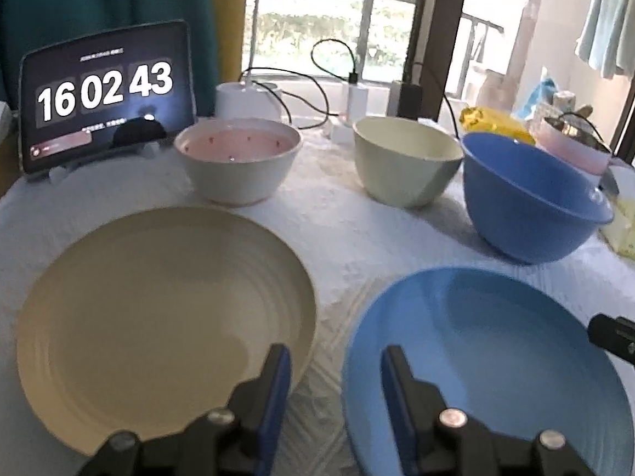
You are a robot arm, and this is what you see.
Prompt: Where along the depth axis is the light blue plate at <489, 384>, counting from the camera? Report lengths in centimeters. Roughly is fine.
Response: 18 cm

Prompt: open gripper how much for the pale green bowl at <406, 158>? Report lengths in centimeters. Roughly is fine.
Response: 10 cm

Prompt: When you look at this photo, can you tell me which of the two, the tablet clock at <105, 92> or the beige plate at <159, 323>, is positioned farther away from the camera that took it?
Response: The tablet clock

